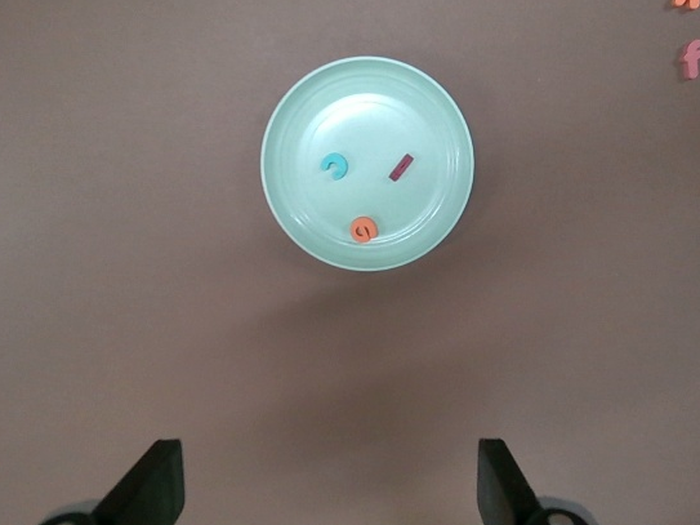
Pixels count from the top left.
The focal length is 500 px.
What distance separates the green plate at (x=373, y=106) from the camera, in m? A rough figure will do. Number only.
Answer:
0.47
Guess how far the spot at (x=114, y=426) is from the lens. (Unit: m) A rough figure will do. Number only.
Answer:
0.57
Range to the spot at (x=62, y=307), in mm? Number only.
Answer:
529
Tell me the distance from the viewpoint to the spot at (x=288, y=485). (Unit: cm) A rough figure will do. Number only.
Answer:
59
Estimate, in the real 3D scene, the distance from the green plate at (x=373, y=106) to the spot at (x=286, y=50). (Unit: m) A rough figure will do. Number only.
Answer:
0.09
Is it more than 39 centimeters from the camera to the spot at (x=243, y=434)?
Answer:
yep
